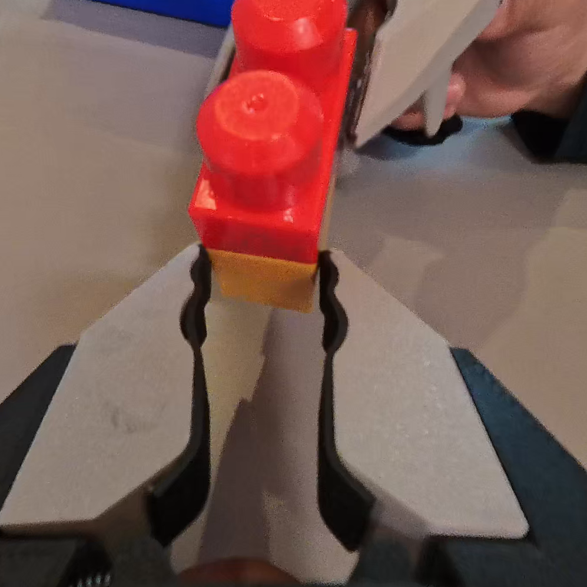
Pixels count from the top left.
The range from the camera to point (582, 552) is 63mm.
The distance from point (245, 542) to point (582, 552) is 128mm.
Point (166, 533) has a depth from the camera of 72mm.
